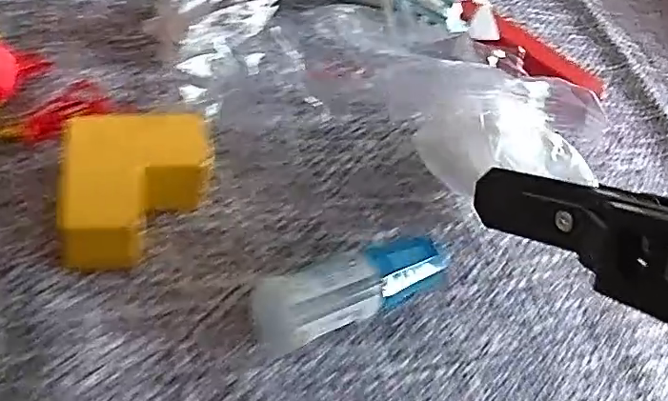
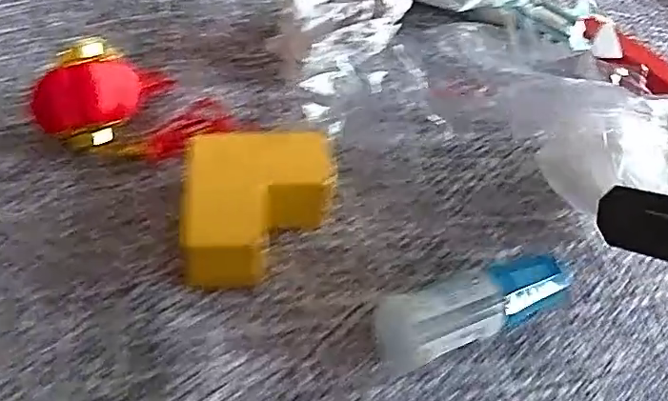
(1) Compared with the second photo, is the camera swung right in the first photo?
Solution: Yes
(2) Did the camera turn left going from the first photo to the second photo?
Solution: Yes
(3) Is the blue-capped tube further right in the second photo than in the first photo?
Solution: Yes
